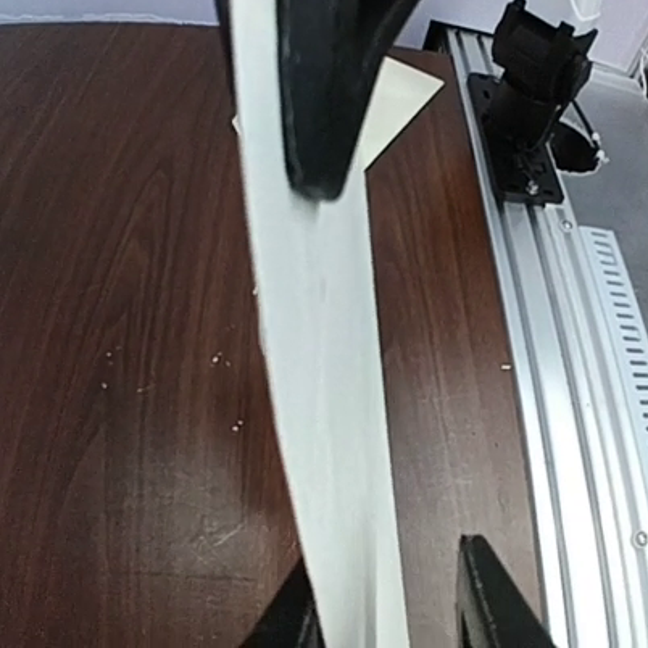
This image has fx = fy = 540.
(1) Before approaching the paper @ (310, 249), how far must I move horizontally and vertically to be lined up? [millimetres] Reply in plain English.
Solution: 13mm left and 58mm up to line up with the paper @ (310, 249).
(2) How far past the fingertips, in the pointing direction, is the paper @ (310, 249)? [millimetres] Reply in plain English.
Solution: That'd be 10mm.
